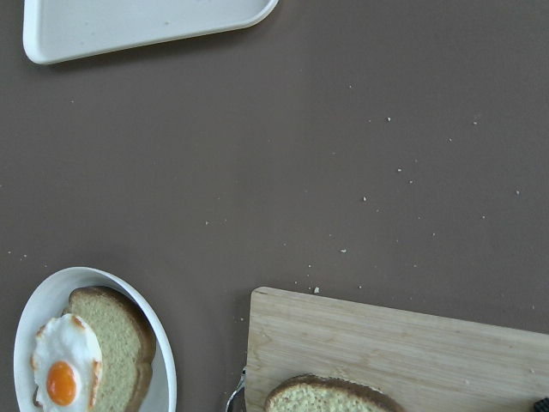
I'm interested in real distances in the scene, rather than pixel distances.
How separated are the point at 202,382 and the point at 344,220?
18.5cm

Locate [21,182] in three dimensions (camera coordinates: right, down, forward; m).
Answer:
(-0.285, -0.025, 0.445)

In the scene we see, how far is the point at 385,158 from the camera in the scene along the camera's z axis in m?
0.280

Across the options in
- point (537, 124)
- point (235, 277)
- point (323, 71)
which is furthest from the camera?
point (235, 277)

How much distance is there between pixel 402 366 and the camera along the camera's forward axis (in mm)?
256

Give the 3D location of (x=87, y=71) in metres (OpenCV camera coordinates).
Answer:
(-0.192, -0.136, 0.406)

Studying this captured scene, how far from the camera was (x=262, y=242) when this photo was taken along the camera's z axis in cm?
31.8

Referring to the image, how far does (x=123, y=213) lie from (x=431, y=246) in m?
0.276

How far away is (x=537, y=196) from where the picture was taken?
0.241 meters

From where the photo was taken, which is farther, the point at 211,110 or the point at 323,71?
the point at 211,110

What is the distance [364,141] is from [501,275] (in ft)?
0.409

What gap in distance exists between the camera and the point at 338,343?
10.79 inches

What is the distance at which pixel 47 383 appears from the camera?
366 mm

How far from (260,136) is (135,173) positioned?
5.26 inches

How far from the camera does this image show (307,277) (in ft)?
0.990

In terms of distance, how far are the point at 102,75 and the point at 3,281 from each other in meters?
0.265

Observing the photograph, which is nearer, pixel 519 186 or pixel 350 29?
pixel 519 186

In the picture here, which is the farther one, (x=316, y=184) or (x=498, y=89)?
(x=316, y=184)

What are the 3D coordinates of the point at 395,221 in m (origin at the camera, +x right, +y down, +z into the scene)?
(0.084, 0.011, 0.276)

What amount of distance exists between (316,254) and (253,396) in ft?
0.386

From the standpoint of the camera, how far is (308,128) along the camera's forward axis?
0.998ft

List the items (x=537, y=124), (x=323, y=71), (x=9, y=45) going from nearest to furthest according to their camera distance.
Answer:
(x=537, y=124) → (x=323, y=71) → (x=9, y=45)

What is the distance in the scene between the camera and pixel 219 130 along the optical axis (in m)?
0.338
